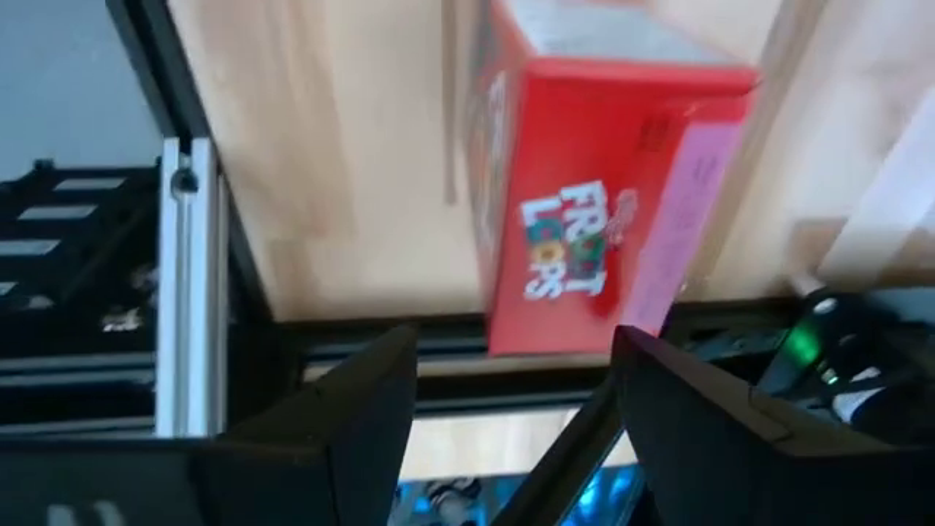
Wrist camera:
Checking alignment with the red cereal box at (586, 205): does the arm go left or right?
For the red cereal box at (586, 205), it's right.
